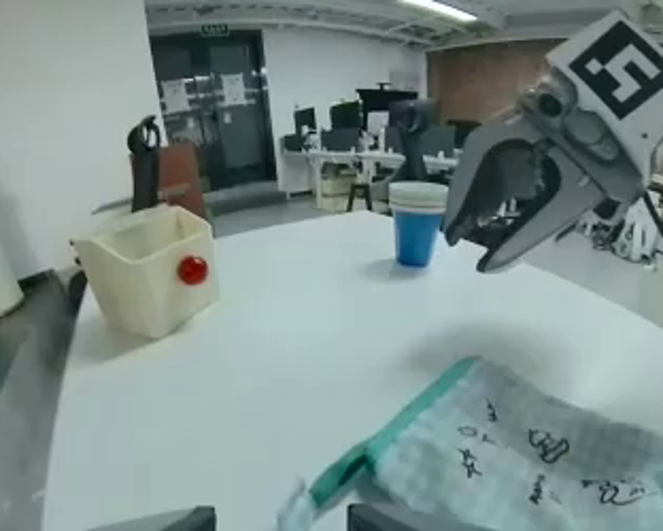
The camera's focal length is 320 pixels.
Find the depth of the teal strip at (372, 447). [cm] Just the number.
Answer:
15.3
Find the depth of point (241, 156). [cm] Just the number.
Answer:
488.3
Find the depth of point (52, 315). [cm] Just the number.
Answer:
140.3
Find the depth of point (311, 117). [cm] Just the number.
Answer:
428.4
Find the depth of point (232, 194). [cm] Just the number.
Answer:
483.9
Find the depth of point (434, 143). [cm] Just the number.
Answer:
243.1
